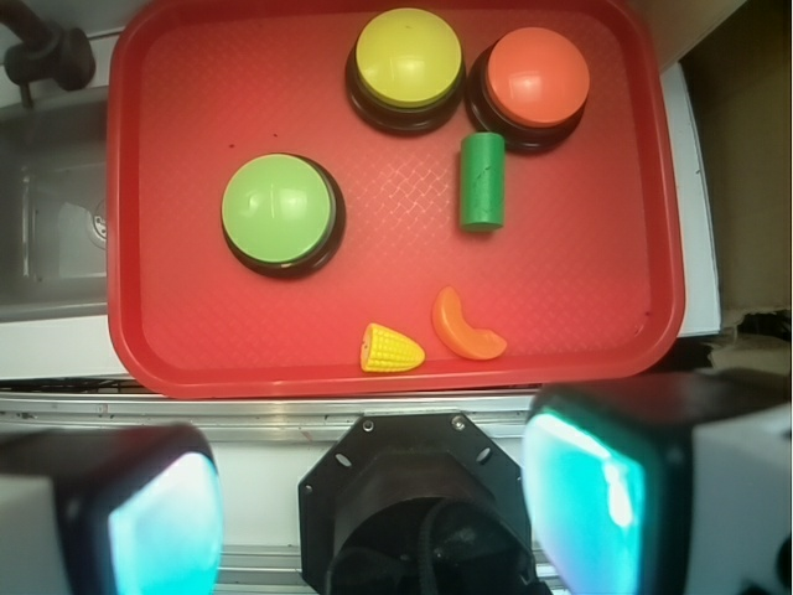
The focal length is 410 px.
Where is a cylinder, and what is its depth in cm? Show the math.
Position in the image: (481, 182)
Edge pixels: (482, 132), (482, 231)
Apparent span = 231 - 132 = 99 px
Real span ≈ 6.7 cm
Distance from the camera = focal length * real span / apparent span = 410 * 6.7 / 99 = 27.7 cm
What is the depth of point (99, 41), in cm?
31.1
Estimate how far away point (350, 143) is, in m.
0.305
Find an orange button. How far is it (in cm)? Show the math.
Position in the image: (535, 76)
Edge pixels: (490, 55), (585, 102)
Apparent span = sqrt((585 - 490)^2 + (102 - 55)^2) = 106 px
Real span ≈ 7.3 cm
Distance from the camera = focal length * real span / apparent span = 410 * 7.3 / 106 = 28.2 cm
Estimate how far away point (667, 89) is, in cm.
32.2
